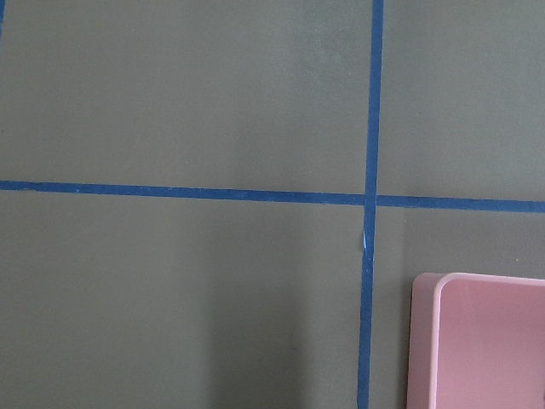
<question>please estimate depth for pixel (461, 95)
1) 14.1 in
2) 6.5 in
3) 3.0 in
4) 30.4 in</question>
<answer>1</answer>
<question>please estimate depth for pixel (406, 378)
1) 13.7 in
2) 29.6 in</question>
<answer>1</answer>
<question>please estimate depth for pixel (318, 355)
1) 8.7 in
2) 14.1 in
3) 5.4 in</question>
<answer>2</answer>
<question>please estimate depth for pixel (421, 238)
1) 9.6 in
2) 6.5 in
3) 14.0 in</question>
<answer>3</answer>
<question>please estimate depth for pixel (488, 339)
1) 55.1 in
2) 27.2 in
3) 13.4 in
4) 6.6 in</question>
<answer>3</answer>
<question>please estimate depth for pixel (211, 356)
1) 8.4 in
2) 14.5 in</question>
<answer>2</answer>
